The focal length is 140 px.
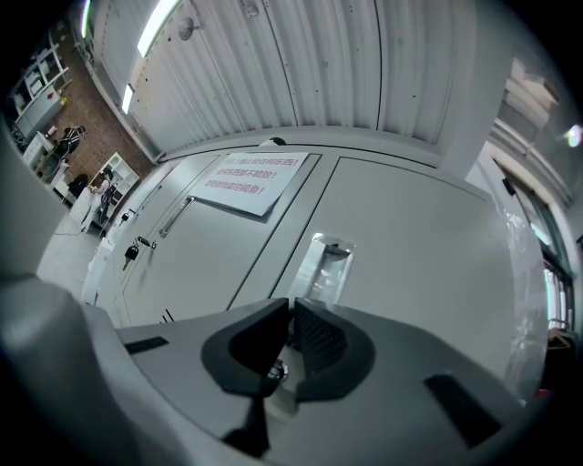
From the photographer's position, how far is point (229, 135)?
60.89 inches

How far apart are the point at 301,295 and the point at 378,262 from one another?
0.246 ft

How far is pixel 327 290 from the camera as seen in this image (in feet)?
0.38

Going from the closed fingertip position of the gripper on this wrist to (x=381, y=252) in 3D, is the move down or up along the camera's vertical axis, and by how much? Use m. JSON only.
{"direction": "up", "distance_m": 0.032}

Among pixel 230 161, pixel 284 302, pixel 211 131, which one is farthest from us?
pixel 211 131

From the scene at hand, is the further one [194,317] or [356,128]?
[356,128]

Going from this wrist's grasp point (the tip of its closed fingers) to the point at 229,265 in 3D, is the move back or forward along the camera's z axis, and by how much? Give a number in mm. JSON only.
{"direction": "forward", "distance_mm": 36}

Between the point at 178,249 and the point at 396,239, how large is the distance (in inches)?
11.15

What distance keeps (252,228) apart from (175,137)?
3.62m

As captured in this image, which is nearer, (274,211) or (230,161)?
(274,211)

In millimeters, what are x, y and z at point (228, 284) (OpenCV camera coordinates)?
(-65, 57, 130)

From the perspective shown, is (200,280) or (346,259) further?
(200,280)

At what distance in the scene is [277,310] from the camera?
0.09 metres

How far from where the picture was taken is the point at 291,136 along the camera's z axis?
1.08 m

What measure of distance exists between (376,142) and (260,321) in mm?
1182

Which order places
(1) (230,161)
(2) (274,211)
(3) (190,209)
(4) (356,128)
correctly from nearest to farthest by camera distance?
(2) (274,211)
(3) (190,209)
(1) (230,161)
(4) (356,128)

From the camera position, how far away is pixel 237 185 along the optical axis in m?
0.22

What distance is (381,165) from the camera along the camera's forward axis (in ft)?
0.56

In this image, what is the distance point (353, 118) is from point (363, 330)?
134.8cm

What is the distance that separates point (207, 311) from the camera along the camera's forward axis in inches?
4.65

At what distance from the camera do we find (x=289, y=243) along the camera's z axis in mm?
140

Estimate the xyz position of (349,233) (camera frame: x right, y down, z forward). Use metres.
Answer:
(0.058, 0.003, 0.130)

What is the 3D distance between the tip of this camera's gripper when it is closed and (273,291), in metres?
0.01

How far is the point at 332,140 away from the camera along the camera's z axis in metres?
0.95

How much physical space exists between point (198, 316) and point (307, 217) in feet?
0.54

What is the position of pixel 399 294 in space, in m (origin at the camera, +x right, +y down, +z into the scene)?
(0.090, 0.054, 0.090)

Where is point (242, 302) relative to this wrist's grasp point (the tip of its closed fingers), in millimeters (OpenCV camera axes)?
(-38, 16, 11)
